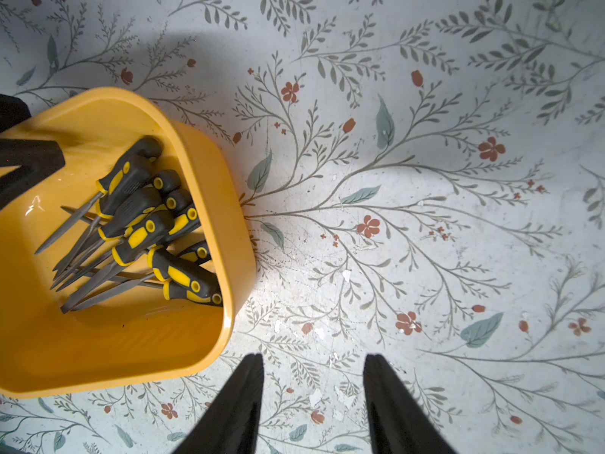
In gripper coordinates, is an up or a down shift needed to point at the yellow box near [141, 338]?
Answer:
Down.
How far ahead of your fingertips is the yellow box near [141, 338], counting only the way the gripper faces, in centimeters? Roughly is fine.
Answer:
Approximately 9 cm.
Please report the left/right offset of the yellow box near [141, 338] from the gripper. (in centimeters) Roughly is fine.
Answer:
Left 15 cm.
